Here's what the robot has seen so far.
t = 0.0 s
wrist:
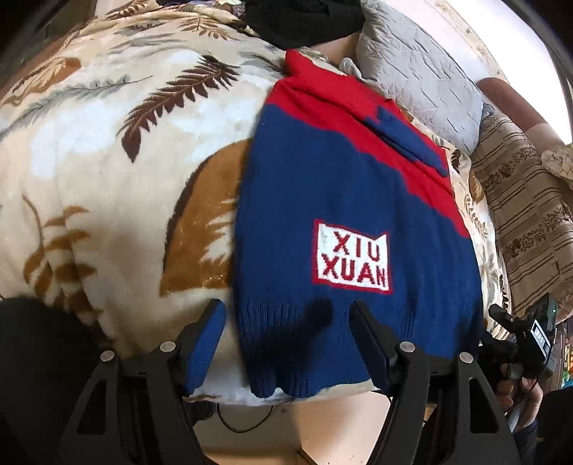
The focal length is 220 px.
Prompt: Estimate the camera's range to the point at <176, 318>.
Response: Roughly 93 mm

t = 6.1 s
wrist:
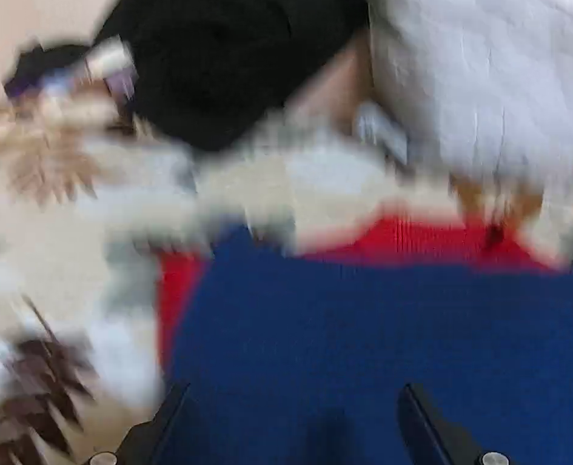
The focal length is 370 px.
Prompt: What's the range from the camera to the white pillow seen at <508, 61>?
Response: Roughly 368 mm

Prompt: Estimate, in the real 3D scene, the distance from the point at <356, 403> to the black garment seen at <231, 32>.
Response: Roughly 435 mm

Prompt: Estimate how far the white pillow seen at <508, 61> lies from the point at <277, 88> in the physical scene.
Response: Roughly 295 mm

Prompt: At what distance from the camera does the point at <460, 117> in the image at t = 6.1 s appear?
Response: Roughly 349 mm

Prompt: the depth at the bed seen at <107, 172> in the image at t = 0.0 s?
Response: Roughly 98 mm

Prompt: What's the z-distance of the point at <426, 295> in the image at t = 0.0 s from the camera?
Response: Roughly 163 mm

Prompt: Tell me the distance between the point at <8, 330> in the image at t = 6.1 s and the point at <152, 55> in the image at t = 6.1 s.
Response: Roughly 408 mm

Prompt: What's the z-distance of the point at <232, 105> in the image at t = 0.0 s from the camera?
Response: Roughly 175 mm

